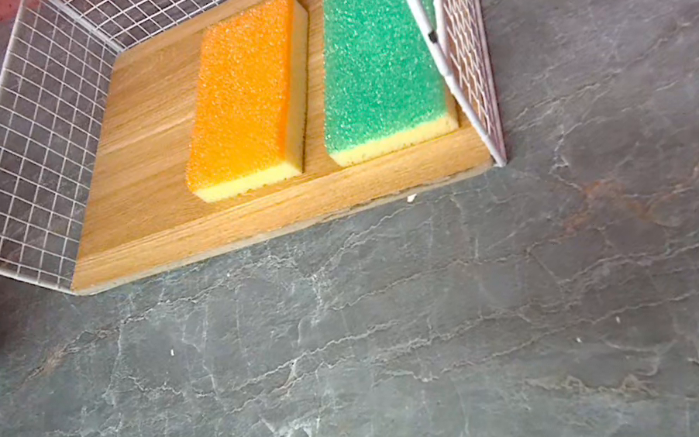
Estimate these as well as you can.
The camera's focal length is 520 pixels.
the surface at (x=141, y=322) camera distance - 35.2 cm
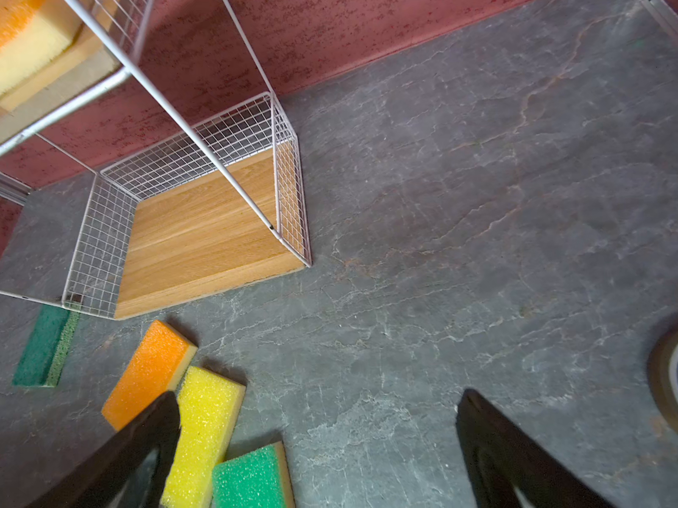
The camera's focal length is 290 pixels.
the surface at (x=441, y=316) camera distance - 28.2 cm
